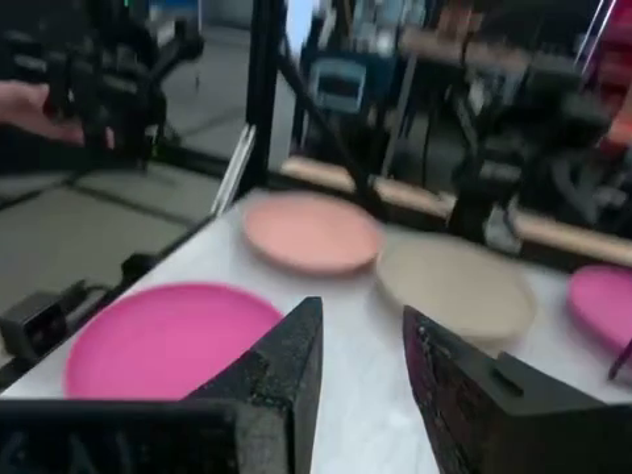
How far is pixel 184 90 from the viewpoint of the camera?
3785 millimetres

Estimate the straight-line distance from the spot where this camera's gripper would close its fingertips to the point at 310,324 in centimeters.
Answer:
2.5

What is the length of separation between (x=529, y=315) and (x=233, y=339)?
1.104 feet

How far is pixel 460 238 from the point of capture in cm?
65.6

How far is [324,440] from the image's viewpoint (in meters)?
0.336

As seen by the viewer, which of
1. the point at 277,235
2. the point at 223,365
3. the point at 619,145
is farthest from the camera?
the point at 619,145

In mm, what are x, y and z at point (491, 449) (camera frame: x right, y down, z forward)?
(25, 31, 61)

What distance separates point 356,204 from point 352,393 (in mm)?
378

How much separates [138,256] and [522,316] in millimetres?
460

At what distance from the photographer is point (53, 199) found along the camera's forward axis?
216.8 centimetres

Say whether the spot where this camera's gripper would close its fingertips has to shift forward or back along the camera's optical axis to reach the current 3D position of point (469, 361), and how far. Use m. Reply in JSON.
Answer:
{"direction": "back", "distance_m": 0.038}

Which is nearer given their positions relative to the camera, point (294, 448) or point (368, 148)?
point (294, 448)

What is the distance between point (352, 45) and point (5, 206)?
2.024 m

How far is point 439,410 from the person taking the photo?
8.1 centimetres

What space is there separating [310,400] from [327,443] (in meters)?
0.287

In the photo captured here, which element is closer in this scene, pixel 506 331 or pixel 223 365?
pixel 223 365

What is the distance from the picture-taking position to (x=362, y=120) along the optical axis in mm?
2746

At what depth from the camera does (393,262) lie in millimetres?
559

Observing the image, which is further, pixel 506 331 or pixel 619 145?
pixel 619 145

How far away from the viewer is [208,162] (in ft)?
2.494

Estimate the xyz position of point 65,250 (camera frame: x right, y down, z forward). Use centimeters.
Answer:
(-107.5, 5.9, 181.7)

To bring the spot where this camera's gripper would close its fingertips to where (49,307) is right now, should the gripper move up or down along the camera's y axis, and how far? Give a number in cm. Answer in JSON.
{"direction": "down", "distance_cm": 4.1}

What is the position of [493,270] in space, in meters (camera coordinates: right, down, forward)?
(0.239, 0.045, 0.574)

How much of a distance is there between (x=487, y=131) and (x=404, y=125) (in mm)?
2369

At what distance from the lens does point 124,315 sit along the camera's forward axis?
1.292ft

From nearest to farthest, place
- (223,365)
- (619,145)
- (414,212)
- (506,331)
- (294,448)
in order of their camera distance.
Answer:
(294,448) → (223,365) → (506,331) → (414,212) → (619,145)

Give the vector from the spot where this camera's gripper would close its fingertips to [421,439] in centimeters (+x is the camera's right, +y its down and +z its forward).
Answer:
(7.7, 14.7, 23.9)
